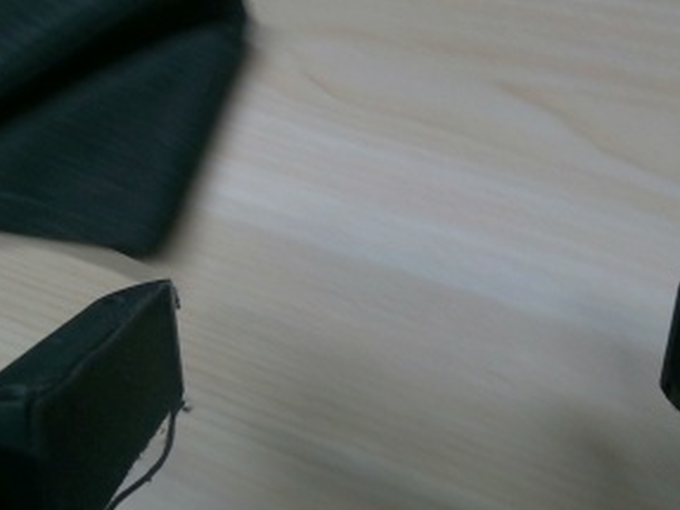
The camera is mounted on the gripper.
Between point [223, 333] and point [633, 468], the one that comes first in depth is point [633, 468].
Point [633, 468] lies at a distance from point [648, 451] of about 0.6 centimetres.
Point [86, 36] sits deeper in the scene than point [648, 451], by 7.0 centimetres.
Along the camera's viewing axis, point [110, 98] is 18.7 centimetres out.
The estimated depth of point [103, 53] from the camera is 19.4 centimetres.
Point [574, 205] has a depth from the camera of 15.2 centimetres.
